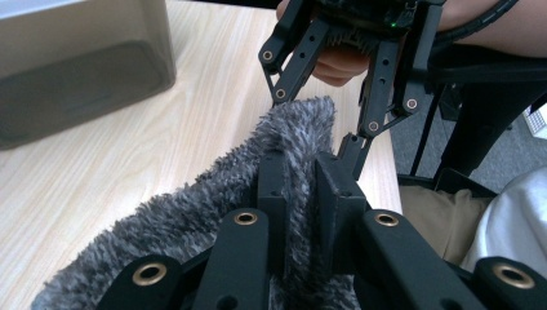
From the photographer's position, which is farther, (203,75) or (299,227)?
(203,75)

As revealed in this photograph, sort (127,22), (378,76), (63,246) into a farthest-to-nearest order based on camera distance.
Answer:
(127,22) > (63,246) > (378,76)

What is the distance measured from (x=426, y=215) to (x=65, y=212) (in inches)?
15.26

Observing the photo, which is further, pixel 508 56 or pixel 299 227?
pixel 508 56

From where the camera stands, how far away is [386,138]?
298 millimetres

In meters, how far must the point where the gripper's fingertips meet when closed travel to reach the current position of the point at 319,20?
0.090

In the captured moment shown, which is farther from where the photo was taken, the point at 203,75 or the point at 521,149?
the point at 521,149

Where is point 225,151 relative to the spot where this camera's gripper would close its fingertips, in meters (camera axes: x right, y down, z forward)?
(-0.057, -0.011, 0.164)

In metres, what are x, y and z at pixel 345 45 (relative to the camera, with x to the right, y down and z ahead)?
(0.045, -0.069, 0.177)

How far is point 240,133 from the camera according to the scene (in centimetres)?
29.2

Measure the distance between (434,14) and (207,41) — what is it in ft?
1.025

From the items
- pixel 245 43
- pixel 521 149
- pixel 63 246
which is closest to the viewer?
pixel 63 246

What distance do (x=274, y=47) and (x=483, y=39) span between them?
259 millimetres

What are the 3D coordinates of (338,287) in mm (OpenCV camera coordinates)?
(20, 41, 88)

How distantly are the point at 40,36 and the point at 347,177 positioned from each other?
0.254m

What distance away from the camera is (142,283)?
0.054 metres

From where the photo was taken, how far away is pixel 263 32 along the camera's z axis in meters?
0.404

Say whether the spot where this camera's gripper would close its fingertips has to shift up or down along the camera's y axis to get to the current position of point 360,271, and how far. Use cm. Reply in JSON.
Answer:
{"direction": "down", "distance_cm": 2.3}

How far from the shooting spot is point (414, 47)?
0.475 feet

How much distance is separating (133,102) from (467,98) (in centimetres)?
46.1

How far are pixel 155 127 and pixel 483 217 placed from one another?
1.285 ft

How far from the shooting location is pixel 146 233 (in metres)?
0.093

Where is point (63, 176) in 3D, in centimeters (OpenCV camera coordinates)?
(-19.1, 1.9, 25.3)

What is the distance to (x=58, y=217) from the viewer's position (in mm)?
230

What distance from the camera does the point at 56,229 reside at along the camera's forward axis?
0.735ft

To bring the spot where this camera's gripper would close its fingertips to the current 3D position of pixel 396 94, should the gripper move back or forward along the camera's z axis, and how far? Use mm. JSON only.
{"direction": "forward", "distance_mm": 41}

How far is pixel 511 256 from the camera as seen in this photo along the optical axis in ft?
0.929
